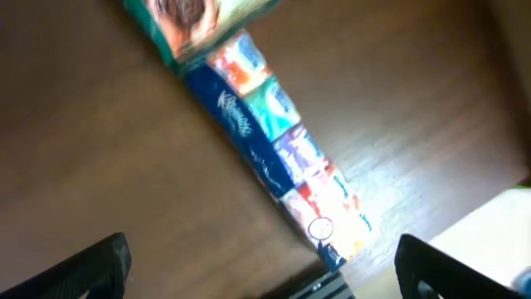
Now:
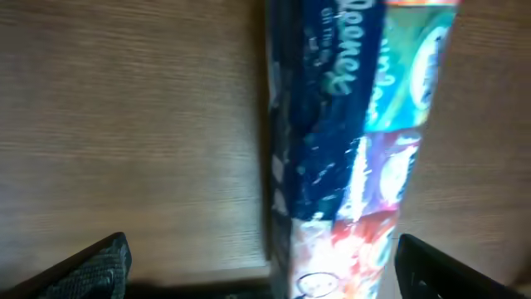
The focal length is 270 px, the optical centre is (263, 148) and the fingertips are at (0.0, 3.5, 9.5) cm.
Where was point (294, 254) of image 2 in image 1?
[295, 219]
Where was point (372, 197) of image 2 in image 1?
[305, 164]
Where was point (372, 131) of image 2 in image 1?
[275, 138]
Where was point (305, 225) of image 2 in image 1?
[285, 197]
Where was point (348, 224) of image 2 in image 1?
[305, 184]
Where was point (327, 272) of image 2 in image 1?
[317, 217]
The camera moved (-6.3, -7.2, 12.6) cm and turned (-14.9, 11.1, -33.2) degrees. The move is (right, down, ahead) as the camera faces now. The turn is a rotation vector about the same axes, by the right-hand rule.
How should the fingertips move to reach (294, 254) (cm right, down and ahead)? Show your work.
Same point in image 1: (295, 219)
Lens distortion: small
Corrected for the turn = (295, 219) rotated by (14.9, -11.1, 33.2) degrees = (222, 142)
Parallax in y = 142 - 254 = -112 px
Pixels from centre = 142 - 148 = -6 px
Depth = (focal length * move down - pixels from centre * move ahead) / parallax = (270 * (-7.2) - (-6) * 12.6) / (-112) = (-1944 - (-75.6)) / (-112) = -1868.4 / (-112) = 16.7 cm
Right of the camera = (x - centre x) * depth / focal length = (294 - 263) * 16.7 / 270 = 1.9 cm
Down from the camera = (y - centre y) * depth / focal length = (254 - 148) * 16.7 / 270 = 6.6 cm
From the fingertips = (right, down, depth) - fingertips = (1.9, 6.6, 16.7) - (0.0, 3.5, 9.5) = (1.9, 3.1, 7.2) cm
Would closing now pinch that exact spot? no
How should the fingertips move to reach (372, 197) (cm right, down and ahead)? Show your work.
Same point in image 1: (305, 164)
Lens distortion: small
Corrected for the turn = (305, 164) rotated by (14.9, -11.1, 33.2) degrees = (260, 103)
Parallax in x = 260 - 372 = -112 px
Pixels from centre = 260 - 263 = -3 px
Depth = (focal length * move right - pixels from centre * move ahead) / parallax = (270 * (-6.3) - (-3) * 12.6) / (-112) = (-1701 - (-37.8)) / (-112) = -1663.2 / (-112) = 14.8 cm
Right of the camera = (x - centre x) * depth / focal length = (372 - 263) * 14.8 / 270 = 6.0 cm
Down from the camera = (y - centre y) * depth / focal length = (197 - 148) * 14.8 / 270 = 2.7 cm
From the fingertips = (right, down, depth) - fingertips = (6.0, 2.7, 14.8) - (0.0, 3.5, 9.5) = (6.0, -0.8, 5.3) cm
Would closing now pinch that exact spot? no
